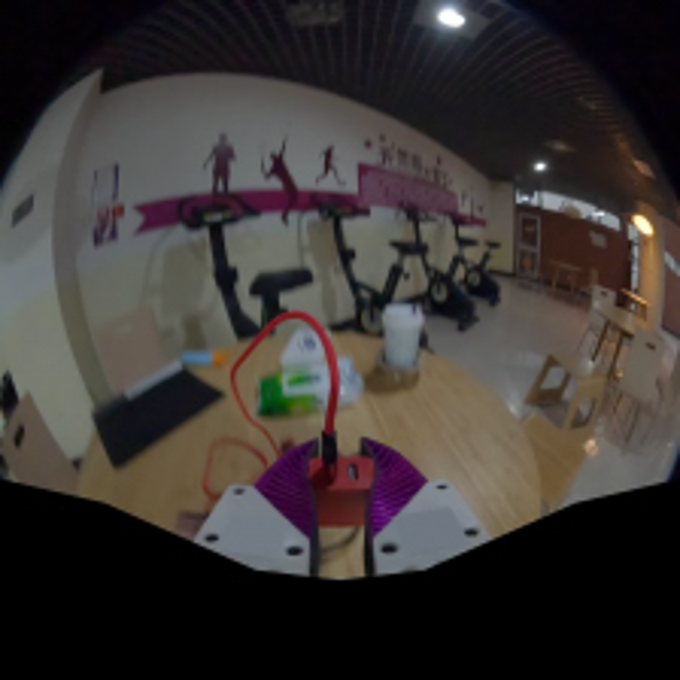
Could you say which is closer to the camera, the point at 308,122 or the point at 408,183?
the point at 308,122

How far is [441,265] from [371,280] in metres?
1.85

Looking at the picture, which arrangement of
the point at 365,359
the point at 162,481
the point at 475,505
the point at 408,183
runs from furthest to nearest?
the point at 408,183, the point at 365,359, the point at 162,481, the point at 475,505

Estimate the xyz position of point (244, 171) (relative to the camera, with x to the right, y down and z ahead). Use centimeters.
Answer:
(-75.6, -132.0, 168.5)

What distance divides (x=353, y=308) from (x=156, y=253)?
211.2cm

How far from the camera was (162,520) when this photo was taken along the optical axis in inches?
9.32

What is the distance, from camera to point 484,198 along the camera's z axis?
5.17 metres

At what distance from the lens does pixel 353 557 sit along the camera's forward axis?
231mm

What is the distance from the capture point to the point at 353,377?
0.52 meters

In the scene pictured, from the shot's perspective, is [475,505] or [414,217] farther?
[414,217]

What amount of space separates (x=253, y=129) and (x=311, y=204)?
3.057 ft

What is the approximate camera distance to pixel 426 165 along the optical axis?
3.22 m

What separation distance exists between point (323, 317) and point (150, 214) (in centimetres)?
191.6

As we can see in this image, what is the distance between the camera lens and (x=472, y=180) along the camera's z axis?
4490 mm

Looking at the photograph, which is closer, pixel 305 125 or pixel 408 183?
pixel 305 125

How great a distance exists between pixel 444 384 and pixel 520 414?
1478 millimetres

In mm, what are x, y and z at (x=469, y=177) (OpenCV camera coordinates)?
(2729, -3426, 4359)

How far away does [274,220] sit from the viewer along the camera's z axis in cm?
203.5

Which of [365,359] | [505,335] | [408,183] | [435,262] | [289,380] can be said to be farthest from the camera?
[435,262]

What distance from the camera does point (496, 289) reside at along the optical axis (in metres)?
3.68

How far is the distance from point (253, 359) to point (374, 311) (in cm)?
157.5

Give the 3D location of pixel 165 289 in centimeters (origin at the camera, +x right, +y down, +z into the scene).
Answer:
(-126.4, -35.5, 159.2)

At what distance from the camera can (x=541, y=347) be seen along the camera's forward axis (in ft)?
7.85
